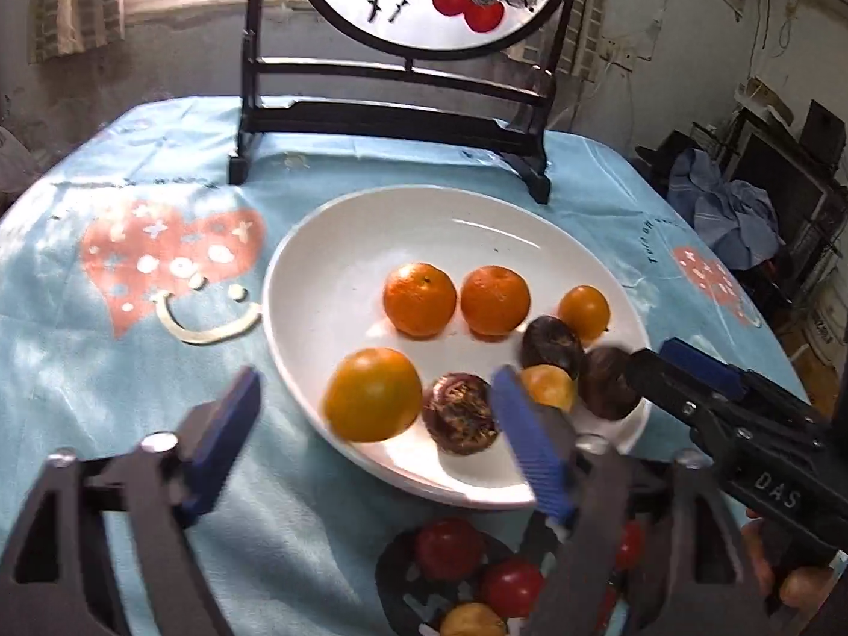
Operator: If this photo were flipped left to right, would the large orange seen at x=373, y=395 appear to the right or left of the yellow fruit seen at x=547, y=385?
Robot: right
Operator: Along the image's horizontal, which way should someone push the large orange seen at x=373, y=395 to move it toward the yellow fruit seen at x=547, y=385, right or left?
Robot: right
